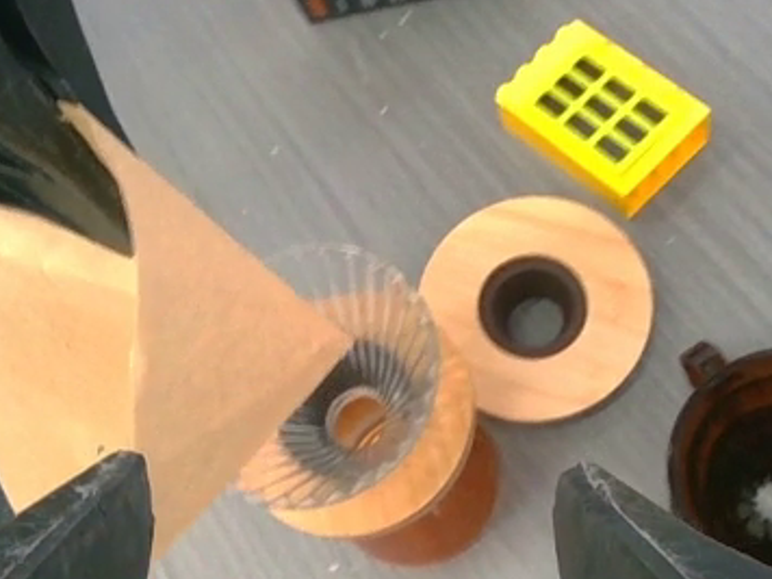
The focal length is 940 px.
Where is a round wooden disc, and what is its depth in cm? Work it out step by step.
Pixel: (538, 237)
Edges: (498, 205), (594, 406)
Size in pixels = √((594 - 498)² + (406 - 205)²) = 223 px
Actual size ≈ 11.9 cm
Depth = focal length · actual size / size in pixels = 940 · 11.9 / 223 = 50.2 cm
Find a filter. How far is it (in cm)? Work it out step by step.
Pixel: (345, 436)
Edges: (331, 504), (361, 252)
Size in pixels = √((361 - 331)² + (504 - 252)²) = 254 px
Actual size ≈ 9.7 cm
Depth = focal length · actual size / size in pixels = 940 · 9.7 / 254 = 35.9 cm
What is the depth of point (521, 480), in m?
0.490
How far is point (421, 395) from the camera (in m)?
0.362
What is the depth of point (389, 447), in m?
0.366
